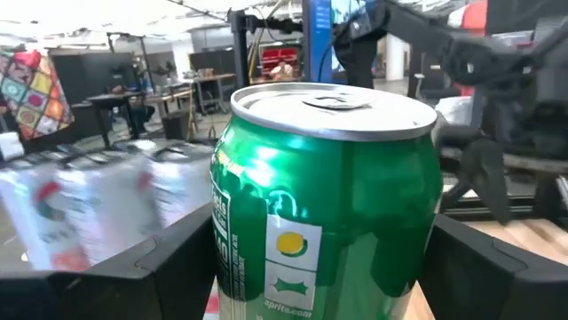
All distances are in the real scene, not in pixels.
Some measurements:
| straight-line distance the point at (x=233, y=300) to the point at (x=393, y=161) | 5.6 cm |
| the point at (x=549, y=84) camera range | 27.0 cm |
| more distant of the point at (x=233, y=300) / the point at (x=550, y=62) | the point at (x=550, y=62) |
| less depth (the point at (x=393, y=161) vs the point at (x=68, y=111)) | the point at (x=393, y=161) |
| the point at (x=382, y=259) distance from lens | 6.6 cm |
| the point at (x=217, y=220) depth (from camera) | 7.5 cm |
